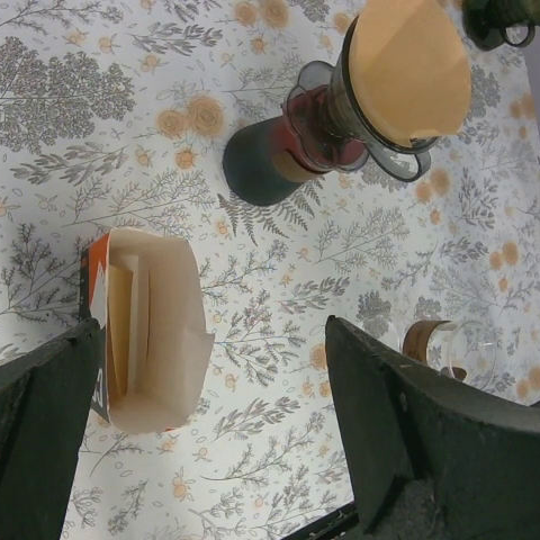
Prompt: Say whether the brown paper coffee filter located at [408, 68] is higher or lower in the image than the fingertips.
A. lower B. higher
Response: B.

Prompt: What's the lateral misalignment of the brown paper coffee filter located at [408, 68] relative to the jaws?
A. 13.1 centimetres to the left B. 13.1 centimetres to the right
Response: B.

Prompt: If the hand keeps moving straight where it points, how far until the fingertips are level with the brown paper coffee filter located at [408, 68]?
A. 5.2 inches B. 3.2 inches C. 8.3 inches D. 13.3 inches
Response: C.

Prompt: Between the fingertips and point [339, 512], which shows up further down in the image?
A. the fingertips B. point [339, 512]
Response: B.

